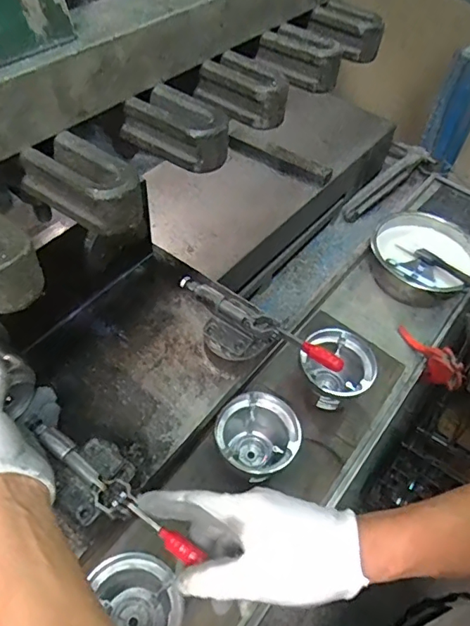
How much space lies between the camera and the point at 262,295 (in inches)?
33.95

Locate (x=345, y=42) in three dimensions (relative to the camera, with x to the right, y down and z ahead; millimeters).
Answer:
(86, -209, 383)

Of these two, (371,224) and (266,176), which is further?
(371,224)

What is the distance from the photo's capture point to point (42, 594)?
301 mm

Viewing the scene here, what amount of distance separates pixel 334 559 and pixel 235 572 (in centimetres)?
6.6

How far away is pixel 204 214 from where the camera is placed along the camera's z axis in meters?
0.769

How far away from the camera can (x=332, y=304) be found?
0.775 meters

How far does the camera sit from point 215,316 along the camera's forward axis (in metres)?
0.520

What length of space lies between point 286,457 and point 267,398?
0.234 ft

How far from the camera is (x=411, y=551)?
33.0 centimetres

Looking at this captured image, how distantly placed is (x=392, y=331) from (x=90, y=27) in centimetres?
61.5

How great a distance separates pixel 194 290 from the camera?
0.515 meters

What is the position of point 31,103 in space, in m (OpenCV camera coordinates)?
(-0.097, -0.100, 0.236)

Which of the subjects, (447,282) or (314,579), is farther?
(447,282)

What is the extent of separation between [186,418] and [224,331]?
0.096 metres

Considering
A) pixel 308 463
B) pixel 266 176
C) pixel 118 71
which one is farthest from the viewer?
pixel 266 176

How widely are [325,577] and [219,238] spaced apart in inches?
20.00

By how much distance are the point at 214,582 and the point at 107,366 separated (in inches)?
10.54

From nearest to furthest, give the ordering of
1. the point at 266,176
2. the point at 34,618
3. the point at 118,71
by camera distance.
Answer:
the point at 118,71
the point at 34,618
the point at 266,176

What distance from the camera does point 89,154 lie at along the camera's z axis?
0.251 metres

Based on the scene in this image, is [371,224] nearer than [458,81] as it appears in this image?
No

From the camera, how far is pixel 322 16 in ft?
1.253

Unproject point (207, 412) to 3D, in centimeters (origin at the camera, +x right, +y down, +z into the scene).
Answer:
(-2.8, 10.2, 50.9)
